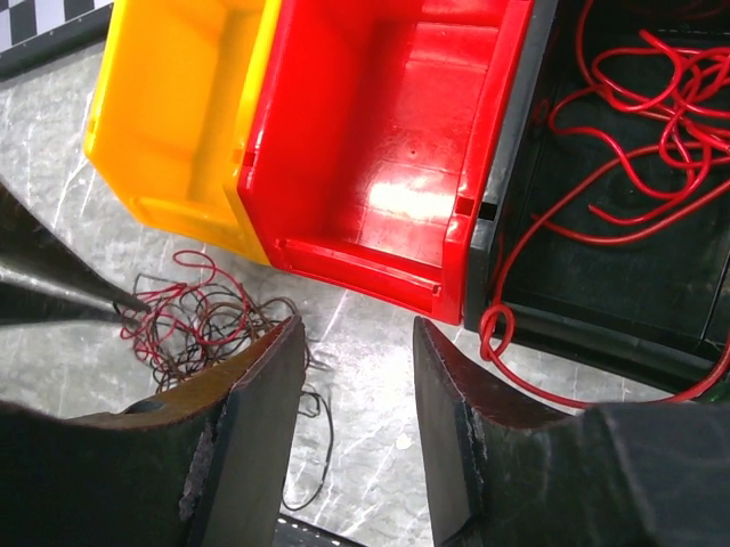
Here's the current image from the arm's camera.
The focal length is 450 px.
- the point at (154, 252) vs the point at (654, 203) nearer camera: The point at (654, 203).
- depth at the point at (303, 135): 251 millimeters.
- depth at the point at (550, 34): 175 millimeters.
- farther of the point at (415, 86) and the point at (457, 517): The point at (415, 86).
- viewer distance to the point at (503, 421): 66 millimeters.
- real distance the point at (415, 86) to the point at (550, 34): 110 millimeters.
